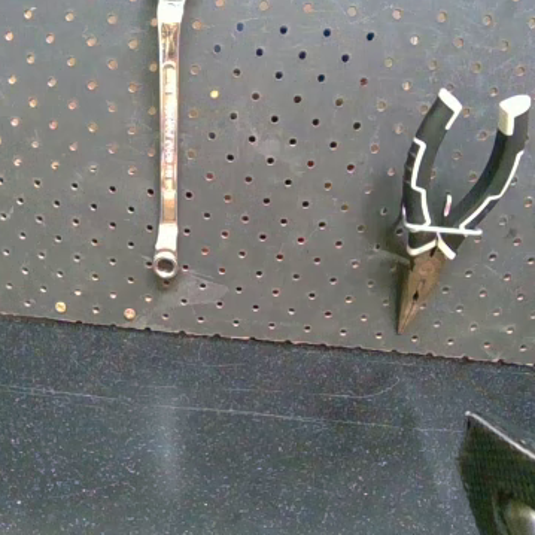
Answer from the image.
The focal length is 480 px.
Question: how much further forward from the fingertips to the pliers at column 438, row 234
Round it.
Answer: Looks like 20 cm.

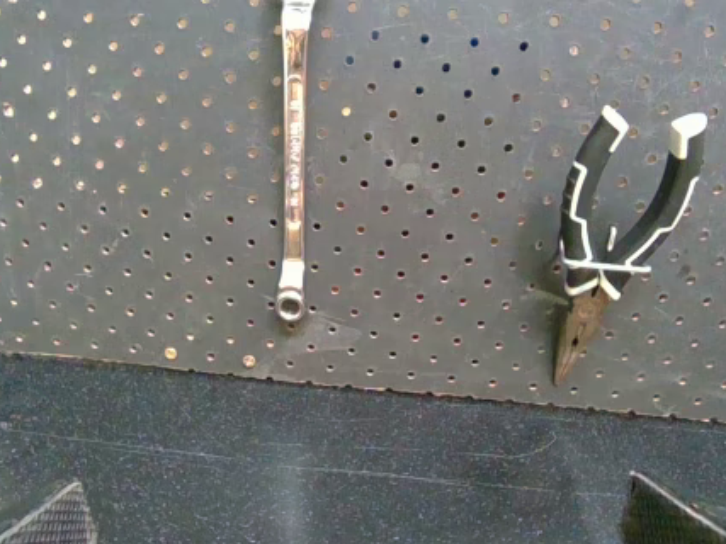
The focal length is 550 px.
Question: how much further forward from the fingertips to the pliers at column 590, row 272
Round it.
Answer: Looks like 20 cm.

